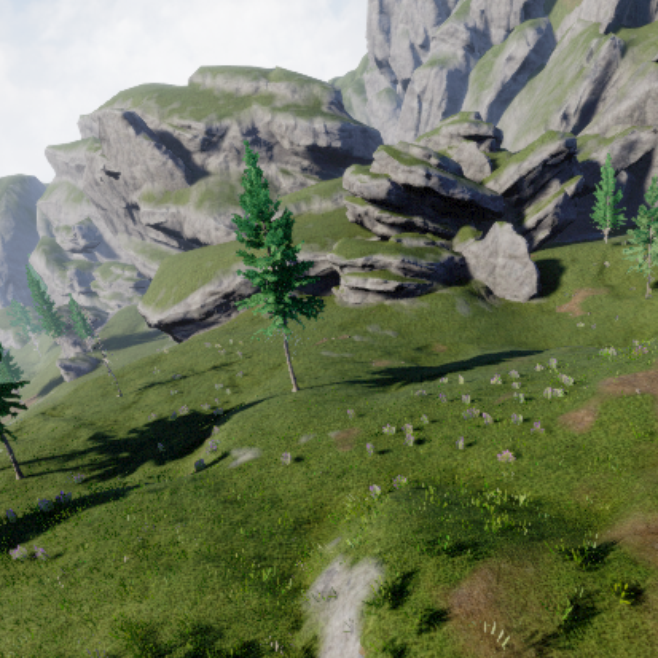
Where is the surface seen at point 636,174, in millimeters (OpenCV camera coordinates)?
(42646, -21043, 70103)

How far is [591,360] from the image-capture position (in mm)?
31238

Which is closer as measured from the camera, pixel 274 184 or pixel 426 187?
pixel 426 187

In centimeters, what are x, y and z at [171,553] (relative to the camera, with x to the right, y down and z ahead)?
(-589, 852, 1886)

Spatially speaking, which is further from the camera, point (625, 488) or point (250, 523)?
point (250, 523)

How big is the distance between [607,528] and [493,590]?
5429 mm

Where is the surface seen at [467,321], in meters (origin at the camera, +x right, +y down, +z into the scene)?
(14.16, -0.62, 51.03)

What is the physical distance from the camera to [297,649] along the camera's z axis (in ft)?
44.4

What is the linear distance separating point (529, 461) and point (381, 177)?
46.1 metres

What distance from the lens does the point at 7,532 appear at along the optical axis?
74.1 feet

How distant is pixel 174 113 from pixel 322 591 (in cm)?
8234

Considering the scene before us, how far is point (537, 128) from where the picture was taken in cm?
7962

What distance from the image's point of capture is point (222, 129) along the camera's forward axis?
81.2 metres

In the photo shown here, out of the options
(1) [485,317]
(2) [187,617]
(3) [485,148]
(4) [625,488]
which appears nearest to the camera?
(2) [187,617]

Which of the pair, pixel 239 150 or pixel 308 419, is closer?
pixel 308 419

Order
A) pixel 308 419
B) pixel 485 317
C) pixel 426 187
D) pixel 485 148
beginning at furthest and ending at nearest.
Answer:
pixel 485 148, pixel 426 187, pixel 485 317, pixel 308 419

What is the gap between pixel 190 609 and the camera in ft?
51.7

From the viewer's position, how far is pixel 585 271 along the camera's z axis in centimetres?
5742

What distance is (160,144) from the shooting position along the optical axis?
79.2m

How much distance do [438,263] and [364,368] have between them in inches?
907

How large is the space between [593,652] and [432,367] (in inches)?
1164

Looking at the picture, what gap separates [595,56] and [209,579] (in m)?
89.0

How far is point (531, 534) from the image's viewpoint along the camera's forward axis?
14626mm
